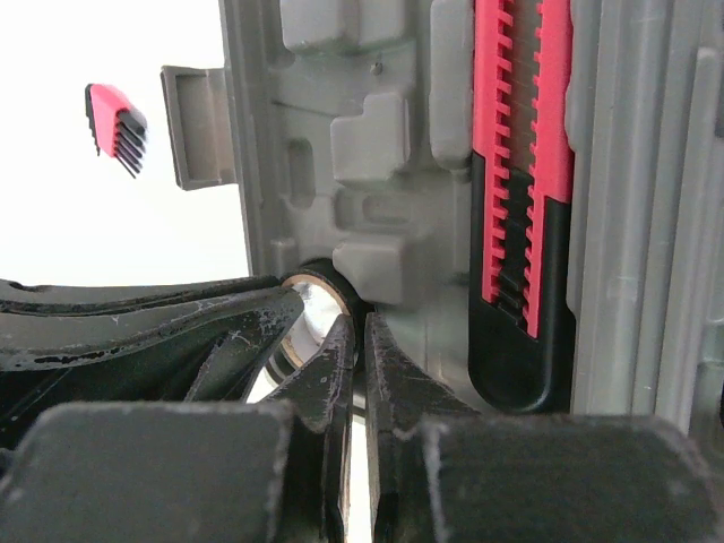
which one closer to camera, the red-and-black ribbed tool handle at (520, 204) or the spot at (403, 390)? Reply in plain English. The spot at (403, 390) is closer to the camera.
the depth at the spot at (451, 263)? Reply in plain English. It's about 12.9 centimetres away.
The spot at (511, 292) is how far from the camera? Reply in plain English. 11.1 centimetres or so.
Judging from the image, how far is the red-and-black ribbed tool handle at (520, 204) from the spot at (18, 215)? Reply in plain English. Around 45.5 centimetres, point to point.
